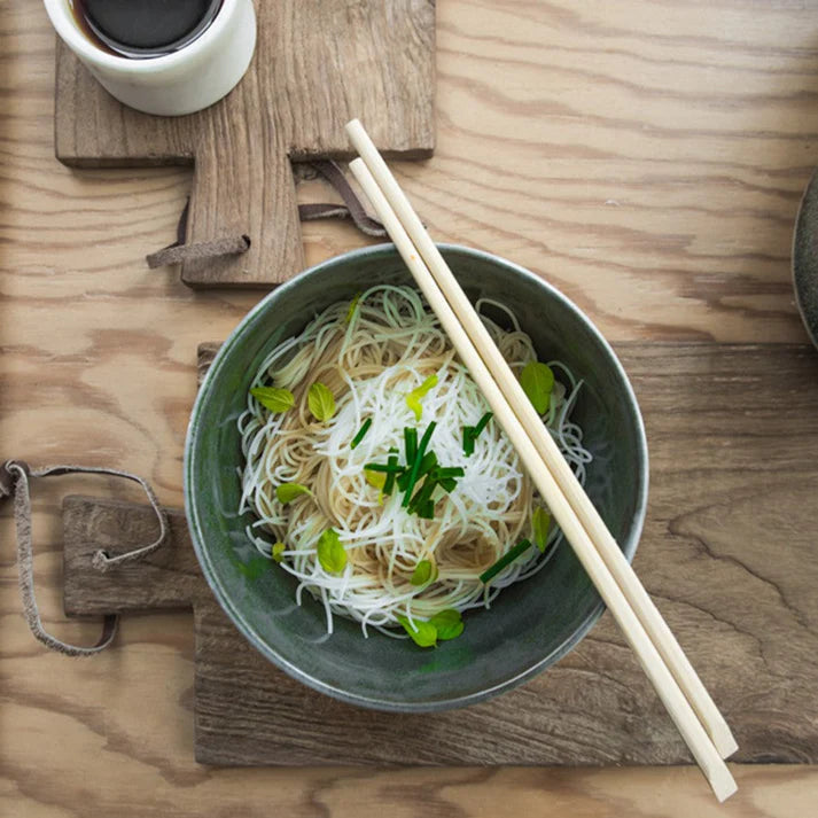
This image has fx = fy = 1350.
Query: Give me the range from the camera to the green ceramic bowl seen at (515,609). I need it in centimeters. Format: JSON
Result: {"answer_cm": 44.6}
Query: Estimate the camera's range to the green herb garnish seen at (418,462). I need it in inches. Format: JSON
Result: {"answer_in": 17.1}
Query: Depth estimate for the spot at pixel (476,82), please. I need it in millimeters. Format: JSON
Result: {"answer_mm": 498}
